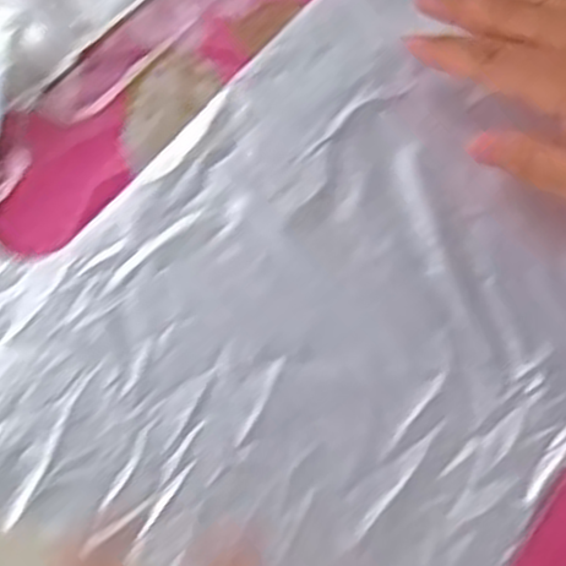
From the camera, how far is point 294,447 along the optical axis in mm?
387

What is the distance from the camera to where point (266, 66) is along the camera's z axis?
0.421 meters

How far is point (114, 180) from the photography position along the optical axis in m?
0.413

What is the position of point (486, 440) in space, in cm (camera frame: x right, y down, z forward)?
(7.9, 6.0, 38.7)

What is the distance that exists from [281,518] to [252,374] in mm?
56

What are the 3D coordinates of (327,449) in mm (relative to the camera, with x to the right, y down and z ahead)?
(17, 63, 387)

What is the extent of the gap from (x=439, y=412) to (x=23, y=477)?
0.528ft

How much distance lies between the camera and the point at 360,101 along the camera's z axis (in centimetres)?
41.8

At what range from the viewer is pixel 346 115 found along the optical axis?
0.416 meters

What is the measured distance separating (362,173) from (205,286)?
80 millimetres

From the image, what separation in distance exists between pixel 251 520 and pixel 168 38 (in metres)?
0.206

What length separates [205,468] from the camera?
383 mm

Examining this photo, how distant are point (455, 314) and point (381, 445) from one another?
6.0cm

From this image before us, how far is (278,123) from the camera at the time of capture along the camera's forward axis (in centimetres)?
41.5

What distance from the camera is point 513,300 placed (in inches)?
15.80

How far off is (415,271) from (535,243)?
52 mm

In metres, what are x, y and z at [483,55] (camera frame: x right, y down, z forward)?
(0.076, -0.087, 0.369)

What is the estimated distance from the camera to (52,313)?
0.398 meters
